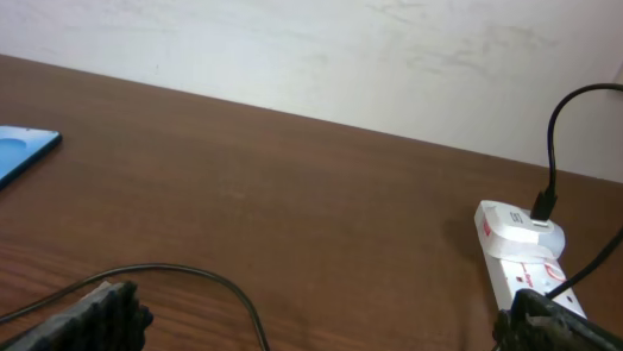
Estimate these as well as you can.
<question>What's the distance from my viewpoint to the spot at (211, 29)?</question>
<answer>The spot at (211, 29) appears at a camera distance of 59 cm.</answer>
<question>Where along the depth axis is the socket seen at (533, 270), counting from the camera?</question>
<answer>From the viewpoint of this photo, the socket seen at (533, 270) is 34 cm away.</answer>
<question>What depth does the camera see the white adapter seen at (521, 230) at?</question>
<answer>The white adapter seen at (521, 230) has a depth from the camera of 34 cm.</answer>
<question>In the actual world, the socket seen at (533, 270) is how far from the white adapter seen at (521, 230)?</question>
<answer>The distance of the socket seen at (533, 270) from the white adapter seen at (521, 230) is about 4 cm.</answer>
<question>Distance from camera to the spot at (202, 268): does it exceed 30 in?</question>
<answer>No</answer>
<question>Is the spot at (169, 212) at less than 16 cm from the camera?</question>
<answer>No</answer>
